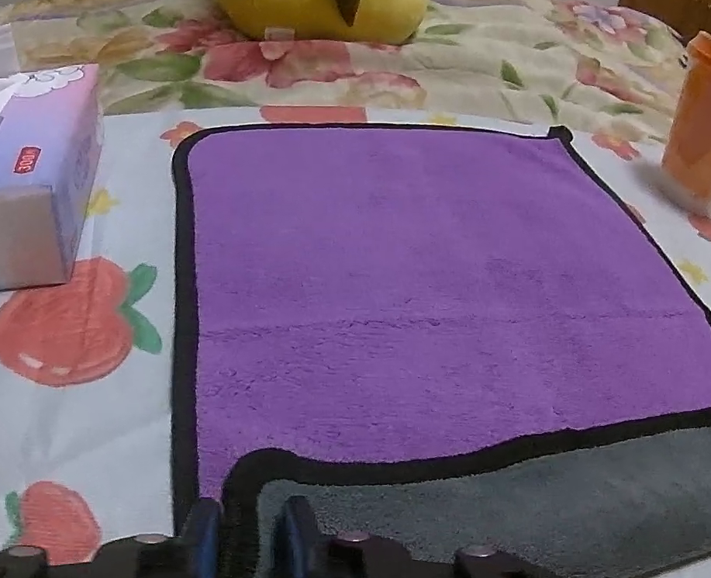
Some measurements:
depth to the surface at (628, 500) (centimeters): 18
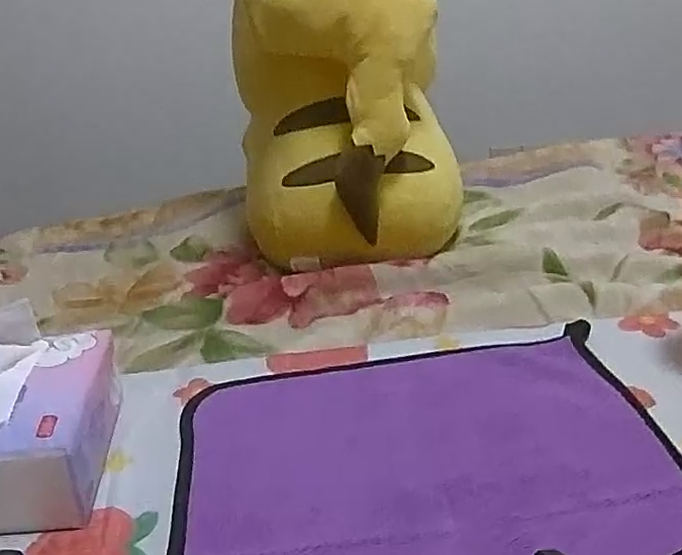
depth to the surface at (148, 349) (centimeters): 65
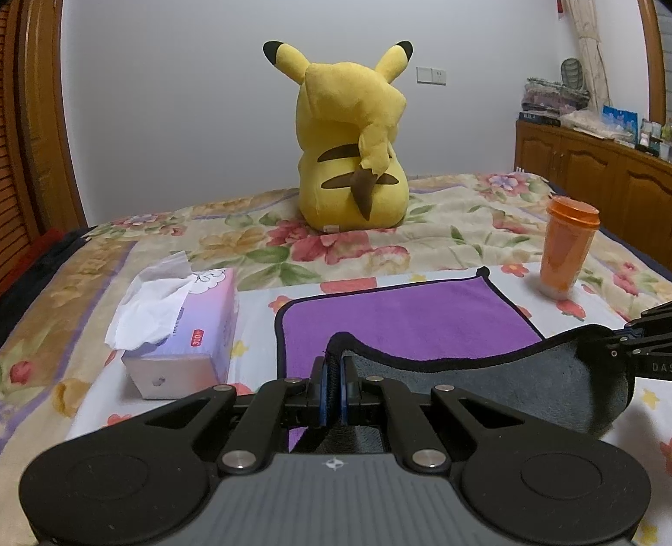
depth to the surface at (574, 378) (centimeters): 19
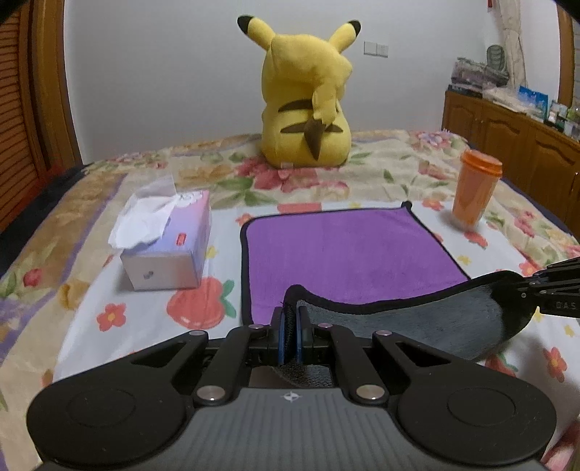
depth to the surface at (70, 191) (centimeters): 50
